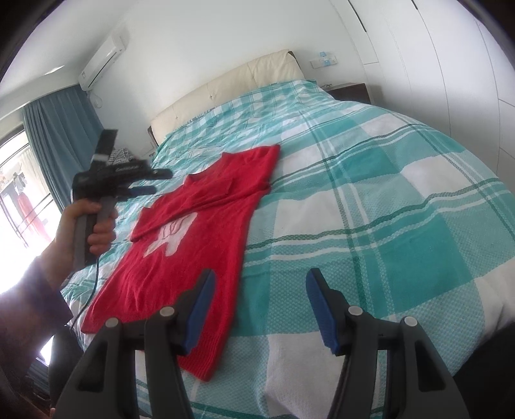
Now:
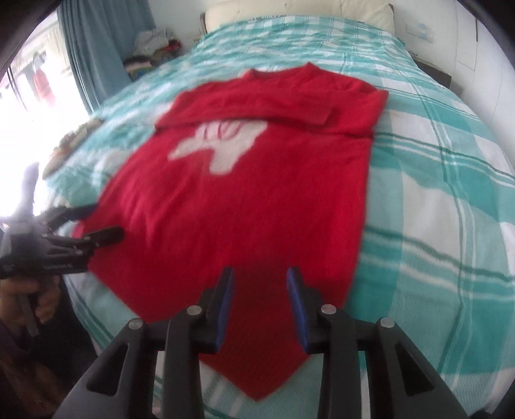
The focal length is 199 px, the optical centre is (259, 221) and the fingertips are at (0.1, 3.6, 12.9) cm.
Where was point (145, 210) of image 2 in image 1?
[133, 289]
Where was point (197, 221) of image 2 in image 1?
[160, 284]
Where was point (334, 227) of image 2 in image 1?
[229, 255]
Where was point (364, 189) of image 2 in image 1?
[247, 224]
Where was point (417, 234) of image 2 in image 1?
[286, 232]
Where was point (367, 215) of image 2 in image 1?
[248, 239]
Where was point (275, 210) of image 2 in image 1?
[198, 261]
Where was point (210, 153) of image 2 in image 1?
[165, 244]
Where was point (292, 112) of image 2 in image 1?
[207, 196]
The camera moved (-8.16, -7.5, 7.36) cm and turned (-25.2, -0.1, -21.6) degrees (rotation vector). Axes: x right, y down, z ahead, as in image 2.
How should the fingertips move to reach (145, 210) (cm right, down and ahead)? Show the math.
Same point in image 1: (133, 289)
Lens distortion: too large to triangulate
Estimated depth ≈ 18.1 cm
Right of the camera ≈ -11.8 cm
Down from the camera ≈ -1.1 cm
Offset = (right, down, depth) − fingertips = (-11.8, -1.1, 18.1) − (0.1, 3.6, 12.9) = (-11.9, -4.7, 5.2) cm
Would the fingertips close on that exact spot? no
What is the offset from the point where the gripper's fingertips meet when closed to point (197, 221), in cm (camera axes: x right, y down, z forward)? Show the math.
Same point in image 1: (160, 284)
Lens distortion: significant, but it mostly cancels in the depth
With the camera's turn undone = (160, 284) rotated by (25.2, 0.1, 21.6) degrees = (161, 156)
Disparity in y = 156 − 221 = -65 px
Pixels from centre = 156 − 221 = -65 px
Depth = (focal length × move down − pixels from centre × move ahead) ÷ disparity = (199 × (-7.5) − (-65) × 7.36) ÷ (-65) = (-1492.5 − (-478.4)) ÷ (-65) = -1014.1 ÷ (-65) = 15.6 cm
Right of the camera ≈ -5.0 cm
Down from the camera ≈ 0.0 cm
Offset = (right, down, depth) − fingertips = (-5.0, 0.0, 15.6) − (0.1, 3.6, 12.9) = (-5.1, -3.6, 2.7) cm
Would the fingertips close on that exact spot? no
